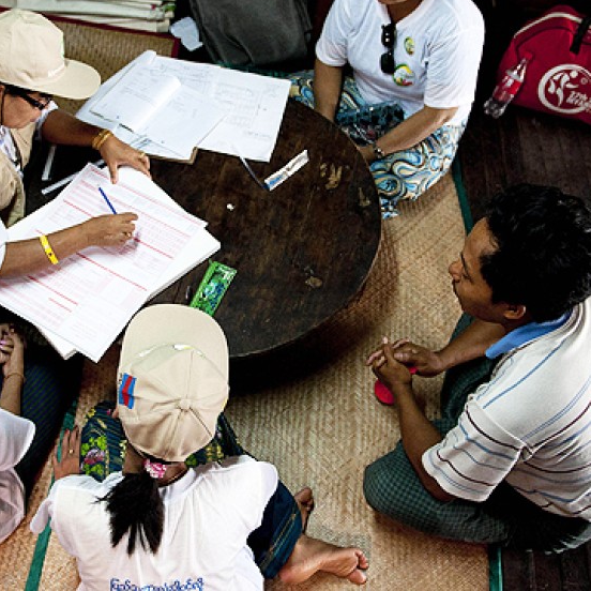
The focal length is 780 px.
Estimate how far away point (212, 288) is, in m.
1.720
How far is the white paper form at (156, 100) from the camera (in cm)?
201.8
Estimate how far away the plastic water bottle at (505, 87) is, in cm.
273.0
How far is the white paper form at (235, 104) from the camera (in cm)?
207.8
